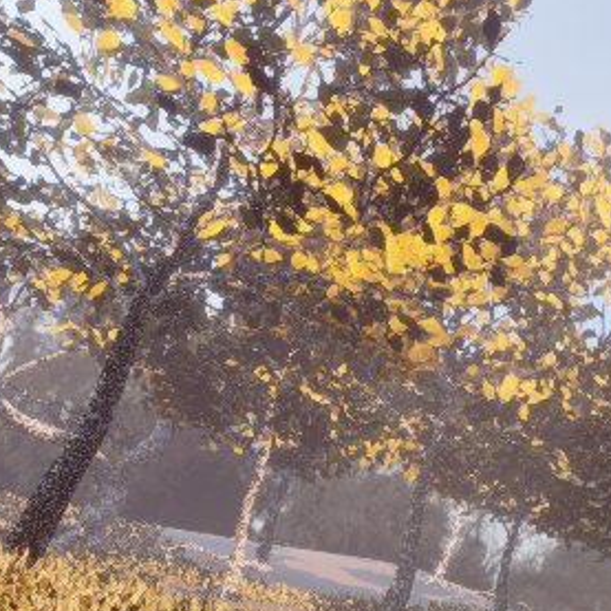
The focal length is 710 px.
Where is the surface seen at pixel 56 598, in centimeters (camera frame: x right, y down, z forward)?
(-514, 618, 1462)

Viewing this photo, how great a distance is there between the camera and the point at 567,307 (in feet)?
125

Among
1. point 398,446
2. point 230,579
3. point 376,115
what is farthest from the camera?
point 398,446

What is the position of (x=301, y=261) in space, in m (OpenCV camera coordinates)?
(0.00, -1.28, 24.42)

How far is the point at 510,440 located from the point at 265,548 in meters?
34.9

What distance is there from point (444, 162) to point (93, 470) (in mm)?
44259

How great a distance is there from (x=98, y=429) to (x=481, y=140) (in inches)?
592

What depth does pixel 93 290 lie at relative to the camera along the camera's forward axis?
31.9 metres

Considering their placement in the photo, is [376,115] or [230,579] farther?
[230,579]

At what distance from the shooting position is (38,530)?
22.4 meters

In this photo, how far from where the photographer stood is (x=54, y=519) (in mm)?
22809

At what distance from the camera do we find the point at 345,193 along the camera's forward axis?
2294cm

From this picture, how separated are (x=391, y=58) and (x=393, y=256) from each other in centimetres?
586

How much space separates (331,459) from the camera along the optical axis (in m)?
47.1

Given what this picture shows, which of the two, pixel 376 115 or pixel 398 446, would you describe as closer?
pixel 376 115

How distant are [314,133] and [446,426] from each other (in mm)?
28035

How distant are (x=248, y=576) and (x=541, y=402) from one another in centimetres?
2660

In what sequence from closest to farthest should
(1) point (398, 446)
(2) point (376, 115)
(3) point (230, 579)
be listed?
1. (2) point (376, 115)
2. (3) point (230, 579)
3. (1) point (398, 446)

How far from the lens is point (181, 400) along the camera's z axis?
46.3 m

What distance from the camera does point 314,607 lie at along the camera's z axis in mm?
46581

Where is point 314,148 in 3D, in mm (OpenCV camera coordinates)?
(483, -4992, 25042)

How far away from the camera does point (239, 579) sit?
49.9 m
